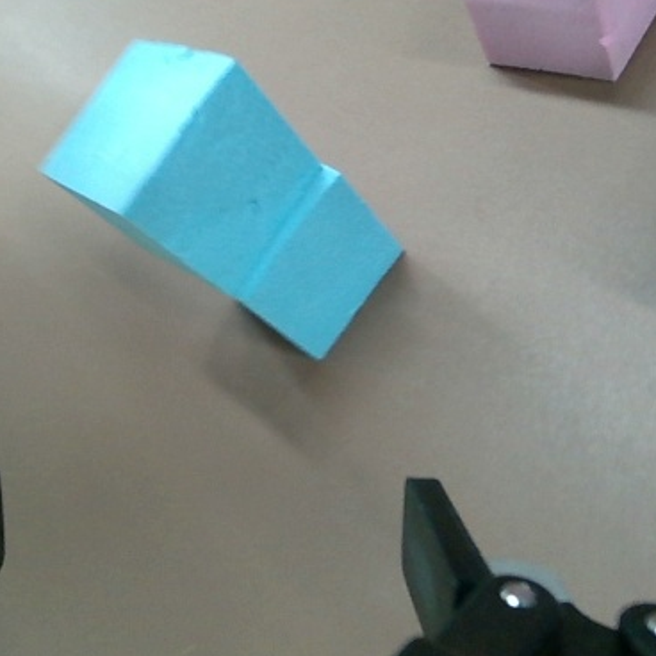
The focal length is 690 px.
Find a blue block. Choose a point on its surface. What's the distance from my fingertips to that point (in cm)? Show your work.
Where the fingertips would meet: pixel (208, 491), depth ≈ 16.4 cm
Blue block: pixel (175, 152), depth ≈ 21.6 cm
Ahead = object depth - fingertip depth = 21.6 - 16.4 = 5.2 cm
Right of the fingertips ≈ -1.4 cm
Down from the fingertips ≈ -8.7 cm
Straight-line distance = √(ahead² + right² + down²) = √(5.2² + (-1.4)² + (-8.7)²) = 10.2 cm
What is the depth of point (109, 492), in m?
0.32
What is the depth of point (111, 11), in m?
0.57
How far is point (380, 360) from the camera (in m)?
0.28
